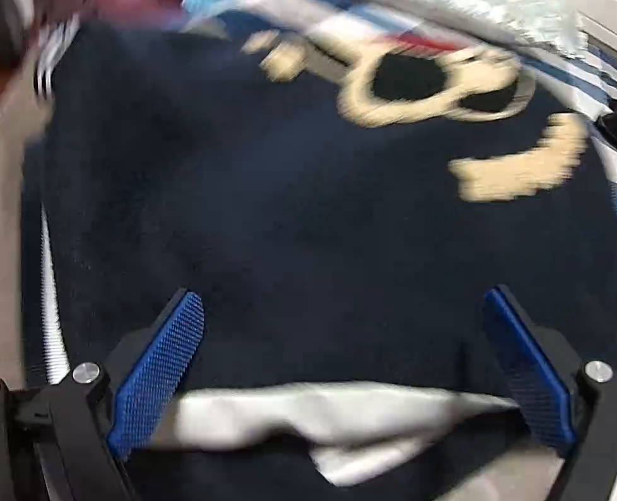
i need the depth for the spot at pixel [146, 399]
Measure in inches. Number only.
3.1
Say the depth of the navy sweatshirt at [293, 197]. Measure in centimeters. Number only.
16.2
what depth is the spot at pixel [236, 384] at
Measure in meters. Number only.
0.121
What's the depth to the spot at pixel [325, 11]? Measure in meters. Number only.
0.751
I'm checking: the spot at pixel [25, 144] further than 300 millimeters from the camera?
no
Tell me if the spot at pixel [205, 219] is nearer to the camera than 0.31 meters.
yes
